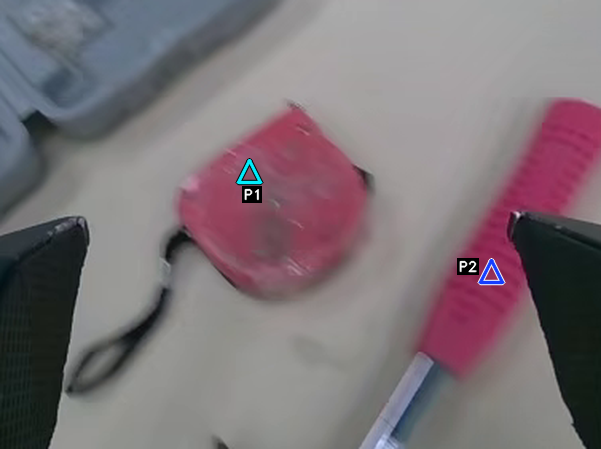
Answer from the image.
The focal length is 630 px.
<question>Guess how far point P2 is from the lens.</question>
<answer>0.184 m</answer>
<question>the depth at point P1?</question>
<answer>0.214 m</answer>
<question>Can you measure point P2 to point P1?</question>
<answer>0.083 m</answer>
